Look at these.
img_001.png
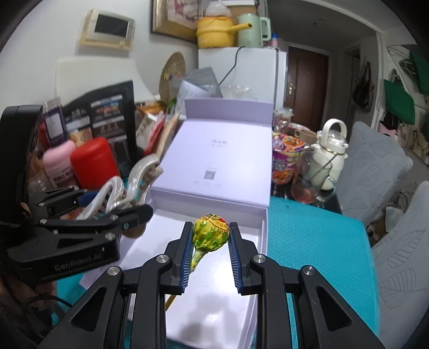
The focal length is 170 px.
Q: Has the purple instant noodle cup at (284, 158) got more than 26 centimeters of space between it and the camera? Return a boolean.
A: True
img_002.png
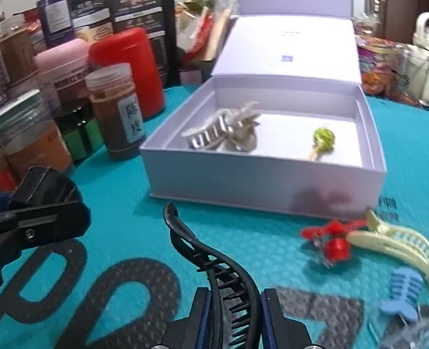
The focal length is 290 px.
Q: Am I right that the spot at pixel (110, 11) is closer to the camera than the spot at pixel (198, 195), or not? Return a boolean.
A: False
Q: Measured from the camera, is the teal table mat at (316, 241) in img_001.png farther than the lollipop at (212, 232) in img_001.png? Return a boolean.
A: True
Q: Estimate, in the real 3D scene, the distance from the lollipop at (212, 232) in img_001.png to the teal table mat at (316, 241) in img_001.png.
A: 25.8 centimeters.
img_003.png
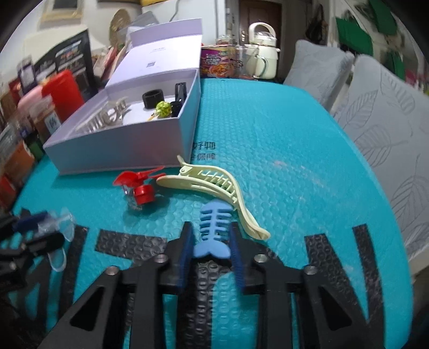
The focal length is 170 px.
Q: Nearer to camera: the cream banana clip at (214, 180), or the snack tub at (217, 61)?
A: The cream banana clip.
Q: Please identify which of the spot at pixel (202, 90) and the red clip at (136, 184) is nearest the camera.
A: The red clip at (136, 184).
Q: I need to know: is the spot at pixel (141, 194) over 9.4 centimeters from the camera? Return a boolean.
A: True
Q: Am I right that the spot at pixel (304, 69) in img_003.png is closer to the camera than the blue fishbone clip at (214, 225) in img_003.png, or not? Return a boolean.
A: False
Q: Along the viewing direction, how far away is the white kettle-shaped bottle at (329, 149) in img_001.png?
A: 33.2 centimeters.
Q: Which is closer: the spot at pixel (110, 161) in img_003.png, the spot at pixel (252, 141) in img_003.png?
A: The spot at pixel (110, 161) in img_003.png.
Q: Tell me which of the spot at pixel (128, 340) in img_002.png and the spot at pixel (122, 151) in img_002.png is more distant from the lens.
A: The spot at pixel (122, 151) in img_002.png.
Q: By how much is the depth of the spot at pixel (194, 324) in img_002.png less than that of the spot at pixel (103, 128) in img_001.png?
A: 24.6 centimeters.
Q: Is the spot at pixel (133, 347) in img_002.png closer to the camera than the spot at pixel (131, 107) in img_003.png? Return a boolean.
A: True
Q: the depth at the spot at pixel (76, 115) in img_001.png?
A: 29.1 centimeters.
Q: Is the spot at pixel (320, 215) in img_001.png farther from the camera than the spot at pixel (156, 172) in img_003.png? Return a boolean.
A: True
